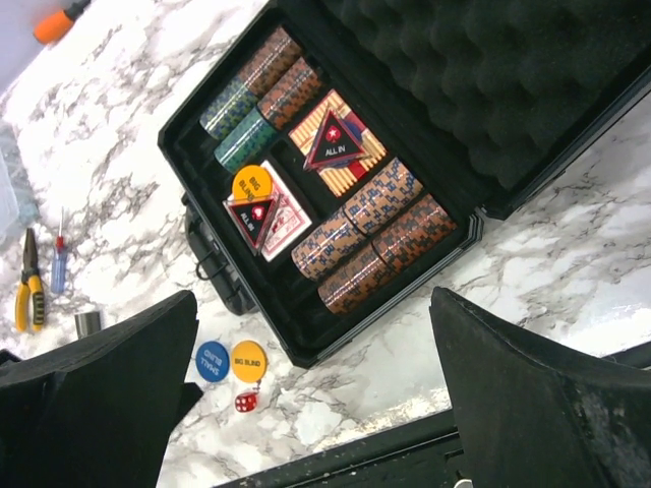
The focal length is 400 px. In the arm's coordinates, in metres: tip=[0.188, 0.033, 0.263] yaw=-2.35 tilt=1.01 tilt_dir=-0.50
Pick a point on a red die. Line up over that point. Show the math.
Red die: pixel (245, 401)
Going straight down, the gripper lands at: (422, 286)
Error right in the picture ~ -0.207 m
Error up in the picture ~ -0.127 m
Picture right, in the arm's axes = (cos(yaw), sin(yaw)) = (cos(-2.35), sin(-2.35)) = (-0.703, -0.711)
Picture up, in the arm's axes = (-sin(yaw), cos(yaw)) = (0.711, -0.703)
Move = error right * picture right + error up * picture up = -0.207 * (-0.703, -0.711) + (-0.127) * (0.711, -0.703) = (0.055, 0.236) m
Target = tip + move = (0.188, 0.033) + (0.055, 0.236) = (0.243, 0.269) m
Distance to move = sqrt(0.055**2 + 0.236**2) = 0.242 m
Lined up already (within 0.02 m)? 0.242 >= 0.02, so no
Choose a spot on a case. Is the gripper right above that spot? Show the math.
Case: pixel (486, 96)
Going straight down, the gripper lands at: (422, 286)
Error right in the picture ~ 0.059 m
Error up in the picture ~ 0.130 m
Picture right, in the arm's axes = (cos(yaw), sin(yaw)) = (cos(-2.35), sin(-2.35)) = (-0.703, -0.711)
Picture up, in the arm's axes = (-sin(yaw), cos(yaw)) = (0.711, -0.703)
Move = error right * picture right + error up * picture up = 0.059 * (-0.703, -0.711) + 0.130 * (0.711, -0.703) = (0.051, -0.133) m
Target = tip + move = (0.188, 0.033) + (0.051, -0.133) = (0.239, -0.100) m
Distance to move = sqrt(0.051**2 + (-0.133)**2) = 0.142 m
Lined up (within 0.02 m)? 0.142 >= 0.02, so no
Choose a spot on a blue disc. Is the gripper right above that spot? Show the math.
Blue disc: pixel (214, 363)
Going straight down, the gripper lands at: (422, 286)
Error right in the picture ~ -0.260 m
Error up in the picture ~ -0.091 m
Picture right, in the arm's axes = (cos(yaw), sin(yaw)) = (cos(-2.35), sin(-2.35)) = (-0.703, -0.711)
Picture up, in the arm's axes = (-sin(yaw), cos(yaw)) = (0.711, -0.703)
Move = error right * picture right + error up * picture up = -0.260 * (-0.703, -0.711) + (-0.091) * (0.711, -0.703) = (0.118, 0.249) m
Target = tip + move = (0.188, 0.033) + (0.118, 0.249) = (0.306, 0.282) m
Distance to move = sqrt(0.118**2 + 0.249**2) = 0.276 m
Lined up (within 0.02 m)? 0.276 >= 0.02, so no
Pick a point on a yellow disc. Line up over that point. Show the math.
Yellow disc: pixel (247, 356)
Going straight down, the gripper lands at: (422, 286)
Error right in the picture ~ -0.212 m
Error up in the picture ~ -0.080 m
Picture right, in the arm's axes = (cos(yaw), sin(yaw)) = (cos(-2.35), sin(-2.35)) = (-0.703, -0.711)
Picture up, in the arm's axes = (-sin(yaw), cos(yaw)) = (0.711, -0.703)
Move = error right * picture right + error up * picture up = -0.212 * (-0.703, -0.711) + (-0.080) * (0.711, -0.703) = (0.092, 0.207) m
Target = tip + move = (0.188, 0.033) + (0.092, 0.207) = (0.280, 0.240) m
Distance to move = sqrt(0.092**2 + 0.207**2) = 0.227 m
Lined up already (within 0.02 m)? 0.227 >= 0.02, so no
